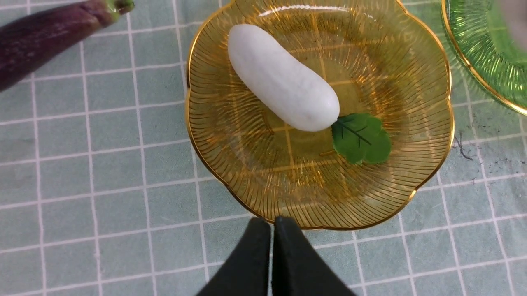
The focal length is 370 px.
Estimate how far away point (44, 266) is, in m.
0.336
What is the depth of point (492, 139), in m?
0.383
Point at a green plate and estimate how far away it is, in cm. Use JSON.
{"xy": [495, 60], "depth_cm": 39.8}
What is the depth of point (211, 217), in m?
0.352
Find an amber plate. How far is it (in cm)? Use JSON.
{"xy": [357, 39], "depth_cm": 38.7}
